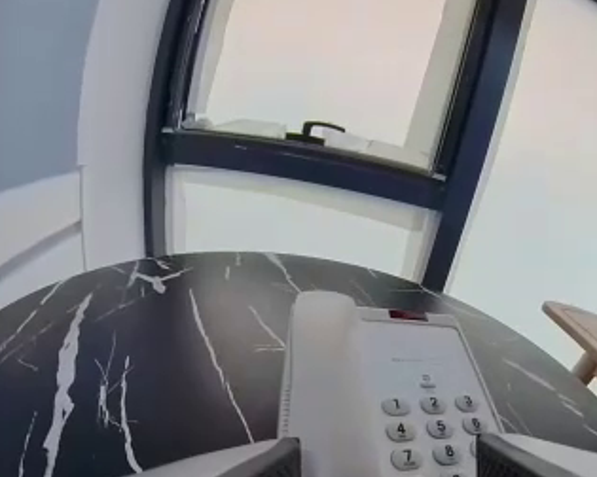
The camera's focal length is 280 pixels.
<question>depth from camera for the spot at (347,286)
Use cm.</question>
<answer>47.0 cm</answer>
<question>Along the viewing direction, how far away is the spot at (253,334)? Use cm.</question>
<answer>32.2 cm</answer>
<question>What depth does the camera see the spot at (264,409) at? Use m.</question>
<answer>0.216 m</answer>
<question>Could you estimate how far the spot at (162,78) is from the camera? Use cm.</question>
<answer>84.4 cm</answer>
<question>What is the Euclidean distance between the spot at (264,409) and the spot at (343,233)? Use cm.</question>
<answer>73.2 cm</answer>
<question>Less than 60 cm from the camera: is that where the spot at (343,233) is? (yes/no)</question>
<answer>No</answer>
